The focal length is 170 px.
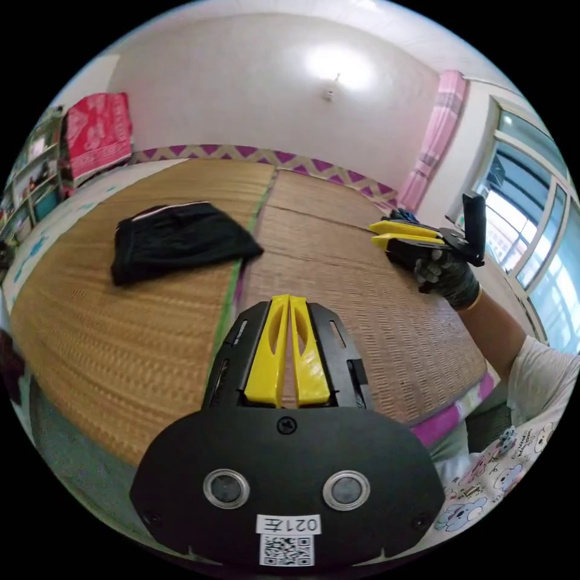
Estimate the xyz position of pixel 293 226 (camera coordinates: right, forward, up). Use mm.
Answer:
(0, 631, 263)

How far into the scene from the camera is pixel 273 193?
86.0 centimetres

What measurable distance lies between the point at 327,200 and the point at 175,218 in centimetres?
94.2

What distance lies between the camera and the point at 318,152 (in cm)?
150.7

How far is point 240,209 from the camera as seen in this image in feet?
2.039

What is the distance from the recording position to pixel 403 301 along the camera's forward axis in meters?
0.505

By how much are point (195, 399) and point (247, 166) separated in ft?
5.722

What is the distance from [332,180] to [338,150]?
1.256 feet

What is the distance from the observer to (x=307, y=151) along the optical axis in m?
1.494

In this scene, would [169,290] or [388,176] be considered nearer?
[169,290]

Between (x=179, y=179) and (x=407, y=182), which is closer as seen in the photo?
(x=179, y=179)

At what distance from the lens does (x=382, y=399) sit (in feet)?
0.904

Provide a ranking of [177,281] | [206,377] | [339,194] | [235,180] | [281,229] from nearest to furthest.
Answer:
1. [206,377]
2. [177,281]
3. [281,229]
4. [235,180]
5. [339,194]

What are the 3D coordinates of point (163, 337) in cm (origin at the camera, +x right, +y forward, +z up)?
(-23.4, 24.9, -7.7)

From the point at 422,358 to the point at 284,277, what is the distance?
439mm

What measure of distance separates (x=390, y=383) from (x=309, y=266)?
37.2cm

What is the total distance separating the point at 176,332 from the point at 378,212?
1.534 metres

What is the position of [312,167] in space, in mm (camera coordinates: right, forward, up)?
(217, 1633, 1468)

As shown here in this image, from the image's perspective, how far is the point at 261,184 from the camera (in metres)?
0.931

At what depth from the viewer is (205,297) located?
329mm

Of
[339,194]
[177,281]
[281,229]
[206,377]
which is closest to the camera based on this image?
[206,377]

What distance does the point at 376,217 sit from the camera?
110.6cm
